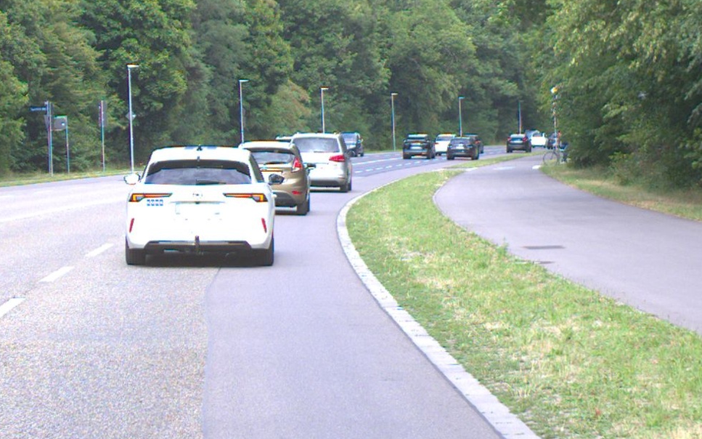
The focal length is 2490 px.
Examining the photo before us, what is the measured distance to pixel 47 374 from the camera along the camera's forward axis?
15.7m

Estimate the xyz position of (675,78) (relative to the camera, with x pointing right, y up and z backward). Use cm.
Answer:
(690, 299, -5335)

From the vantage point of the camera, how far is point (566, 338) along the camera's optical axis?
1827cm

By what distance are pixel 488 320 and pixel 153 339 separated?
3.23m

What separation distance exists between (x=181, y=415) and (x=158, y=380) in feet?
6.41

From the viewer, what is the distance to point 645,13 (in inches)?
1978

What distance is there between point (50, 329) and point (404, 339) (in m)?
2.73

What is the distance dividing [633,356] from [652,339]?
1.69 metres

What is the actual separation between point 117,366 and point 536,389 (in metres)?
2.89

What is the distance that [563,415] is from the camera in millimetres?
13570

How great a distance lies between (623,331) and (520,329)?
0.86 metres

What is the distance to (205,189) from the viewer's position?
28.3 meters

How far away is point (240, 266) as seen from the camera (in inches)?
1145

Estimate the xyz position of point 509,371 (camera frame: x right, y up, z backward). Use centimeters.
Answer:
(103, -97, -1620)

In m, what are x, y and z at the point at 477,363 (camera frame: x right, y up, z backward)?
(0.85, -0.97, -16.98)

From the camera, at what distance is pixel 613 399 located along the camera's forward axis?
566 inches

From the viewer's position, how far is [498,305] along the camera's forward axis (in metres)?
21.6

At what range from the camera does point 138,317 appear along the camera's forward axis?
20.7 m
